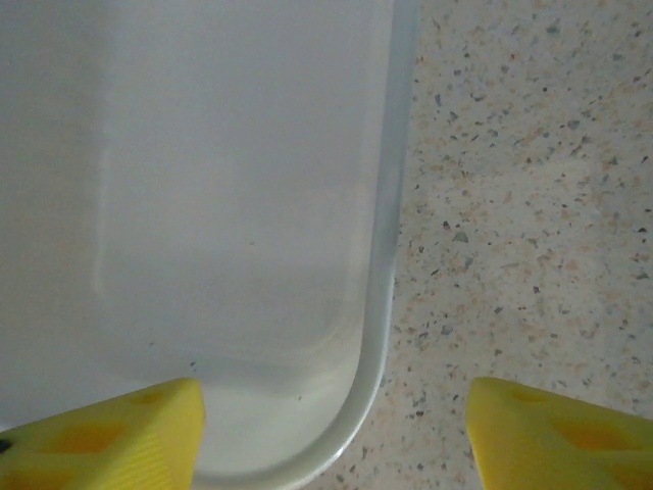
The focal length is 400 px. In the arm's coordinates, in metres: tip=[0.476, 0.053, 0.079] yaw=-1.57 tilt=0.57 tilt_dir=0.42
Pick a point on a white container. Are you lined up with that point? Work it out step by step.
White container: pixel (202, 150)
Spot straight below the gripper: (376, 345)
Offset right in the image ≈ -0.075 m
Offset up in the image ≈ 0.083 m
Image right, in the arm's axes = (cos(yaw), sin(yaw)) = (cos(-1.57), sin(-1.57)) = (0.001, -1.000)
Image up, in the arm's axes = (-sin(yaw), cos(yaw)) = (1.000, 0.001)
Move = offset right * image right + offset up * image up = -0.075 * (0.001, -1.000) + 0.083 * (1.000, 0.001) = (0.083, 0.075) m
Target = tip + move = (0.476, 0.053) + (0.083, 0.075) = (0.559, 0.128) m
Distance to move = sqrt(0.083^2 + 0.075^2) = 0.112 m
Lined up (within 0.02 m)? 0.112 >= 0.02, so no
